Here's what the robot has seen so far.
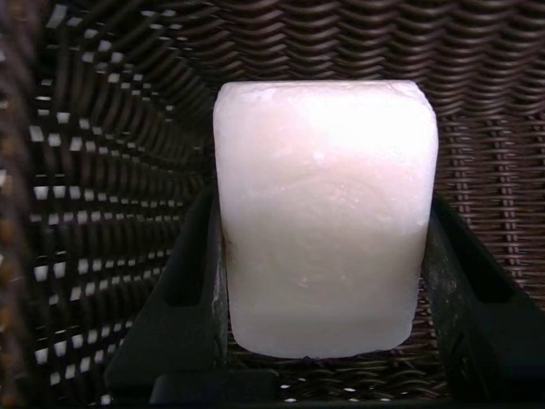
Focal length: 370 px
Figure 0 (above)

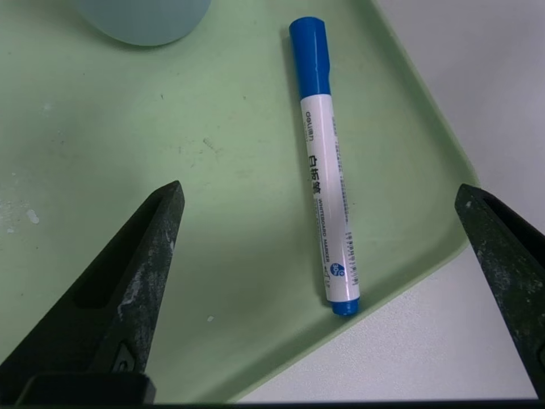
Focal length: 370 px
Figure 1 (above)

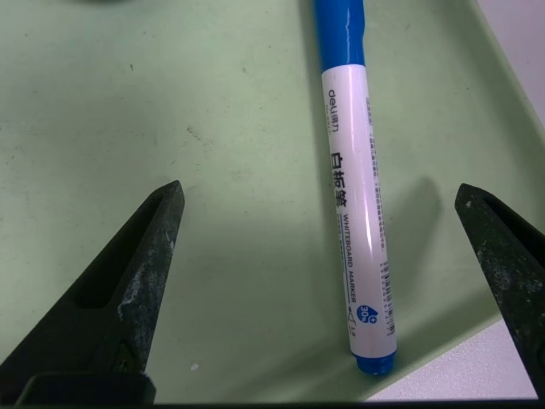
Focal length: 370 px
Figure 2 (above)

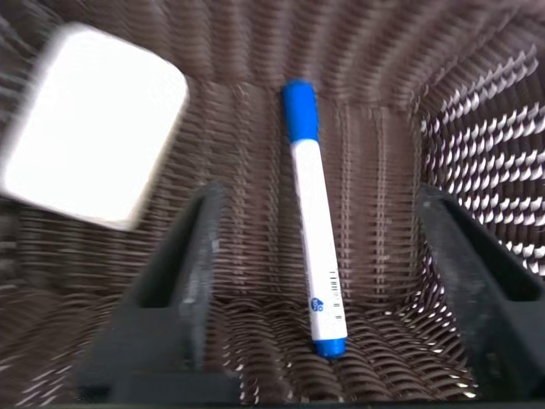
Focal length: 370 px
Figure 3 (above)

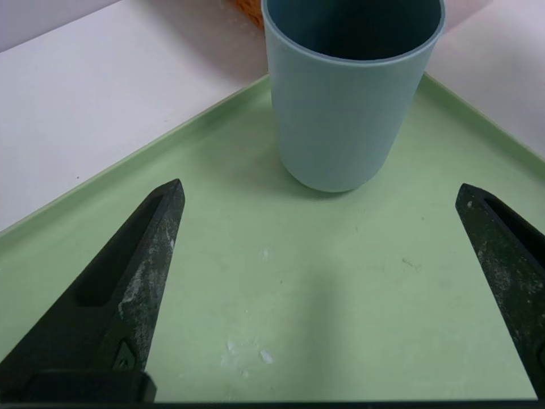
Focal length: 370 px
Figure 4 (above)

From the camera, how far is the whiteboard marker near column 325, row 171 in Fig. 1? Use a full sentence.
The whiteboard marker near column 325, row 171 in Fig. 1 appears at a camera distance of 17.3 centimetres.
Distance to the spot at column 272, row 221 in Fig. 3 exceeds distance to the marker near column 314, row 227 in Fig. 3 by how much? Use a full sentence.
The camera's distance to the spot at column 272, row 221 in Fig. 3 is greater than its distance to the marker near column 314, row 227 in Fig. 3 by 3.7 centimetres.
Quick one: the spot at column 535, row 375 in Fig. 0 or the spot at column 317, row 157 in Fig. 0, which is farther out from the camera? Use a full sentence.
Comparing how far the spot at column 317, row 157 in Fig. 0 and the spot at column 535, row 375 in Fig. 0 are from the camera, the farther is the spot at column 317, row 157 in Fig. 0.
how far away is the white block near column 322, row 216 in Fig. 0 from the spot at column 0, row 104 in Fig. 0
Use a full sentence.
A string stretched from the spot at column 0, row 104 in Fig. 0 to the white block near column 322, row 216 in Fig. 0 would measure 9.4 centimetres.
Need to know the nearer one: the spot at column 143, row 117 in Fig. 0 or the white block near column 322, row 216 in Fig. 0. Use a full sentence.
Of the two, the spot at column 143, row 117 in Fig. 0 and the white block near column 322, row 216 in Fig. 0, the one nearest the camera is the white block near column 322, row 216 in Fig. 0.
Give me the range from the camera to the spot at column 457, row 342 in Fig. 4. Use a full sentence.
Relative to the camera, the spot at column 457, row 342 in Fig. 4 sits at a depth of 17.7 centimetres.
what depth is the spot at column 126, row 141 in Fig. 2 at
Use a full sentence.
The z-distance from the camera to the spot at column 126, row 141 in Fig. 2 is 13.7 centimetres.
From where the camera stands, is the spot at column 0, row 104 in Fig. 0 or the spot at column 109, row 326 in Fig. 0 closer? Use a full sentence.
Looking at the spot at column 0, row 104 in Fig. 0 and the spot at column 109, row 326 in Fig. 0, the camera sits closer to the spot at column 0, row 104 in Fig. 0.
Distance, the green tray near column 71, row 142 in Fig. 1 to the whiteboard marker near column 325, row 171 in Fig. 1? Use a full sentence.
The vector from the green tray near column 71, row 142 in Fig. 1 to the whiteboard marker near column 325, row 171 in Fig. 1 has a length of 12.4 centimetres.
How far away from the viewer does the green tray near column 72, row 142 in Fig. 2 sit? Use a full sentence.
The green tray near column 72, row 142 in Fig. 2 sits 13.7 centimetres from the camera.
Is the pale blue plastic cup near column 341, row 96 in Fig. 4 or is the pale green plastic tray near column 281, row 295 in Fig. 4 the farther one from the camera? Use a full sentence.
In terms of distance to the camera, between the pale blue plastic cup near column 341, row 96 in Fig. 4 and the pale green plastic tray near column 281, row 295 in Fig. 4 the larger belongs to the pale green plastic tray.
